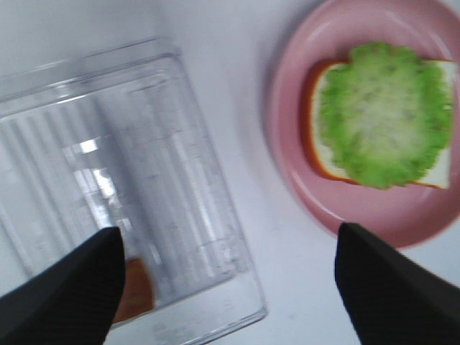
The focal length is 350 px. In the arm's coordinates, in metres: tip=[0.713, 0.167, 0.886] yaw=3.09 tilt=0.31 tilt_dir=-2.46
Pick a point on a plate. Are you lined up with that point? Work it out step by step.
Plate: at (407, 215)
Where the gripper would land: (177, 166)
Offset right in the picture ≈ 0.204 m
Offset up in the picture ≈ -0.048 m
Picture right, in the arm's axes = (cos(yaw), sin(yaw)) = (cos(3.09), sin(3.09)) = (-0.999, 0.052)
Picture up, in the arm's axes = (-sin(yaw), cos(yaw)) = (-0.052, -0.999)
Move = offset right * picture right + offset up * picture up = 0.204 * (-0.999, 0.052) + (-0.048) * (-0.052, -0.999) = (-0.201, 0.059) m
Goal = tip + move = (0.713, 0.167) + (-0.201, 0.059) = (0.512, 0.226) m
Length of the move = sqrt((-0.201)^2 + 0.059^2) = 0.209 m
Lined up (within 0.02 m)? 0.209 >= 0.02, so no
